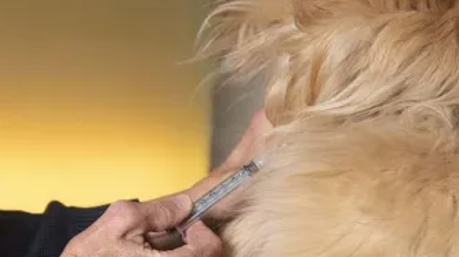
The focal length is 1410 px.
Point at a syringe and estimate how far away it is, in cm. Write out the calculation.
Location: (204, 206)
Edge pixels: (155, 248), (261, 160)
Span in pixels = √((261 - 155)² + (248 - 160)²) = 138 px
Real span ≈ 8.8 cm
Depth = focal length · real span / span in pixels = 1410 · 8.8 / 138 = 89.9 cm
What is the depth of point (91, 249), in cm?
87.9
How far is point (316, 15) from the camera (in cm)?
85.8
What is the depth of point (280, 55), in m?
0.895
